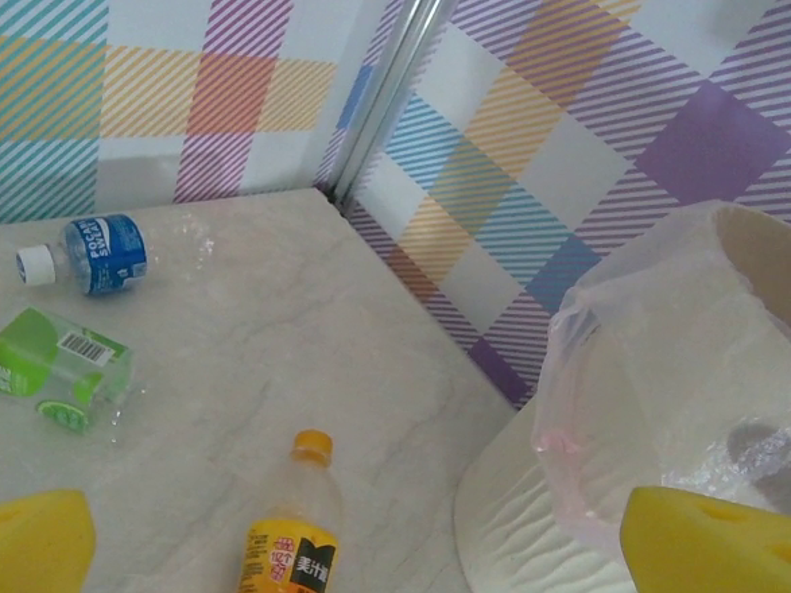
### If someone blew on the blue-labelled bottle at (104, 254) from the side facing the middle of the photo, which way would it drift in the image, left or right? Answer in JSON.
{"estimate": "left"}

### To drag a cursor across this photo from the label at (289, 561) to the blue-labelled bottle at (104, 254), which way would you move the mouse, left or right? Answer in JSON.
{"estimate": "left"}

